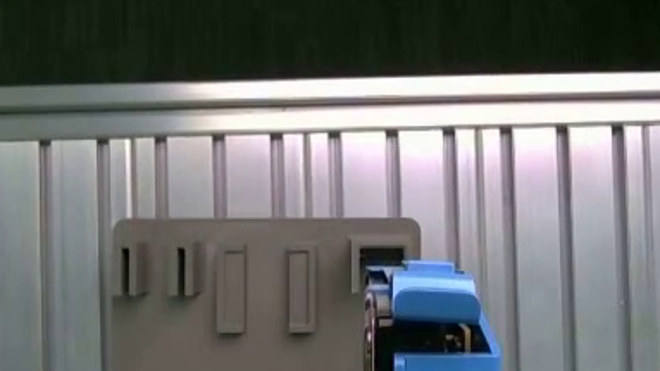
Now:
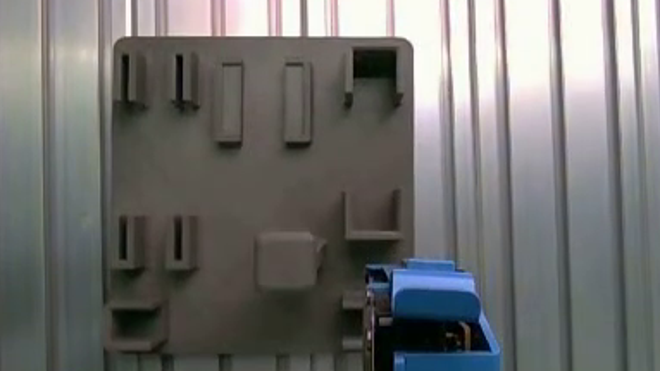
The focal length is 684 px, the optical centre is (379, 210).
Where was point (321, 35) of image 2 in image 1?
[326, 216]
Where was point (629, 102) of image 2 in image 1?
[641, 279]
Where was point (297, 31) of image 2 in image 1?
[301, 212]
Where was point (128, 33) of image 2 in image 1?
[128, 214]
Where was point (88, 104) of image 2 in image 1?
[88, 286]
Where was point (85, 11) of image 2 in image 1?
[83, 190]
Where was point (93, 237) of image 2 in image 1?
out of view
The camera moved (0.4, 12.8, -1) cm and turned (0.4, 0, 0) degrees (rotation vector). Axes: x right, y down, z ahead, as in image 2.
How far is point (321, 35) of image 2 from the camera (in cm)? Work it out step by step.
Match in image 1: (326, 216)
Lens distortion: small
Without the rotation = (326, 216) rotated by (-0.4, 0, 0) degrees = (326, 221)
Shift in y = 221 − 35 = 186 px
Pixels from centre = 221 − 210 = 11 px
Depth = (focal length × move down − pixels from centre × move ahead) / shift = (684 × 12.8 − 11 × (-1)) / 186 = (8755.2 − (-11)) / 186 = 8766.2 / 186 = 47.1 cm
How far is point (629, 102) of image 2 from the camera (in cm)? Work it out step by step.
Match in image 1: (641, 279)
Lens distortion: small
Without the rotation = (641, 279) rotated by (-0.4, 0, 0) degrees = (641, 284)
Shift in y = 284 − 102 = 182 px
Pixels from centre = 284 − 210 = 74 px
Depth = (focal length × move down − pixels from centre × move ahead) / shift = (684 × 12.8 − 74 × (-1)) / 182 = (8755.2 − (-74)) / 182 = 8829.2 / 182 = 48.5 cm
